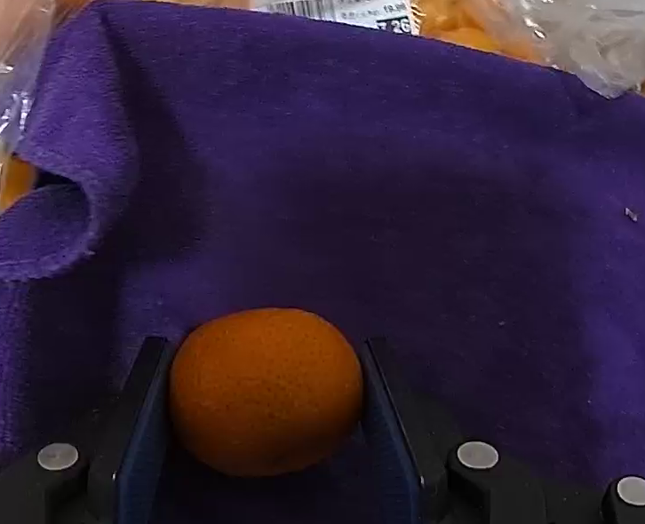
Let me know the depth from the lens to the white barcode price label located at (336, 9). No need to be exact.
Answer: 0.17 m
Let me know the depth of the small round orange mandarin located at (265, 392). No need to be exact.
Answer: 0.10 m
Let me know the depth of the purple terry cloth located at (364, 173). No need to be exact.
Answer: 0.17 m
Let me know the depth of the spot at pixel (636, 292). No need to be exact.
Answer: 0.19 m
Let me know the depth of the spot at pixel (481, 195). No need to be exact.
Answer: 0.19 m
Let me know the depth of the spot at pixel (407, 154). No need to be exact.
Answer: 0.18 m
